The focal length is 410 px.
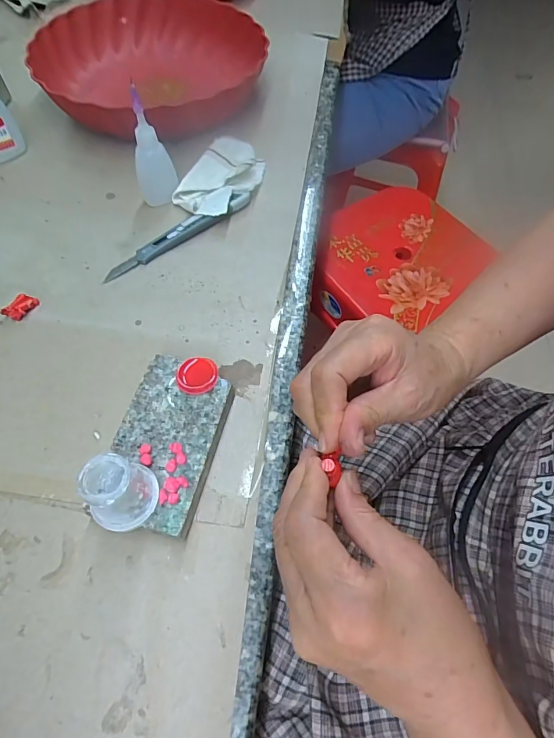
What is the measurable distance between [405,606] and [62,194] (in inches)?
17.36

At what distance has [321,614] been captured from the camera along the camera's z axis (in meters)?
0.160

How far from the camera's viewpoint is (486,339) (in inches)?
11.16

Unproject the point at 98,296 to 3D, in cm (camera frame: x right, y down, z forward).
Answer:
(-14.4, -5.8, 33.7)

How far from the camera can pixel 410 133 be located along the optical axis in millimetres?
944

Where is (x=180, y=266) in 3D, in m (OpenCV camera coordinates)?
(-0.082, -0.087, 0.356)

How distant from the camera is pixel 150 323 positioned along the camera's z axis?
32.4cm

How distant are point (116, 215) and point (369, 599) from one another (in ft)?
1.242

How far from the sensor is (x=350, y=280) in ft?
2.215

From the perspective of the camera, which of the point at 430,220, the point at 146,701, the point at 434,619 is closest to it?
the point at 434,619

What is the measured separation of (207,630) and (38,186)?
1.368ft

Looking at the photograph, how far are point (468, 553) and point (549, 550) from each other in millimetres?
101

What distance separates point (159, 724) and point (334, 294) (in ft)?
1.933

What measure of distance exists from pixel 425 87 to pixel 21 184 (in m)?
0.821

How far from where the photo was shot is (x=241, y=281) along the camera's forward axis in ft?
1.151

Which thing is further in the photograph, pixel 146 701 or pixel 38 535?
pixel 38 535

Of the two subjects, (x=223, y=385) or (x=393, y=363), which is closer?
(x=393, y=363)

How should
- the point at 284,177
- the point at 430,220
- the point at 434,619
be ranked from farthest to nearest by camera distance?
1. the point at 430,220
2. the point at 284,177
3. the point at 434,619

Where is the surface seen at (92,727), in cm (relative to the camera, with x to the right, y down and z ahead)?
(-9.1, 17.8, 19.9)

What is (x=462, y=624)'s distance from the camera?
172mm

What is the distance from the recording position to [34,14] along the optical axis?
1.915 feet

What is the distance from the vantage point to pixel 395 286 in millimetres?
675

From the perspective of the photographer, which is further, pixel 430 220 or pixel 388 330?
pixel 430 220
